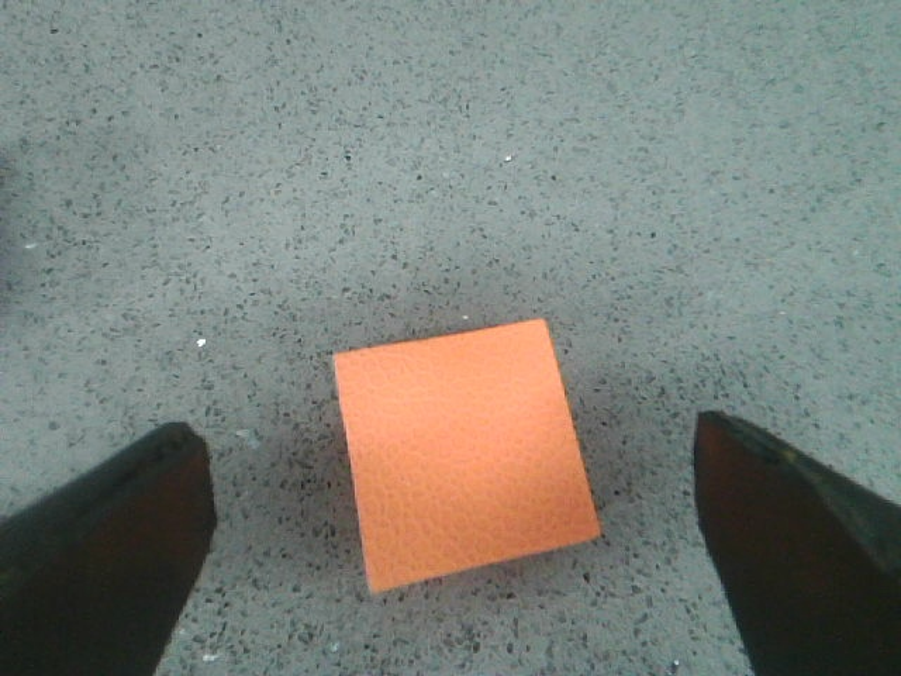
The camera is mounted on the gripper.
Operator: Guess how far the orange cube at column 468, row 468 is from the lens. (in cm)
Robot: About 18.0 cm
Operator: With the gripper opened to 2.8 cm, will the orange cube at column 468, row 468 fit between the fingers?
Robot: No
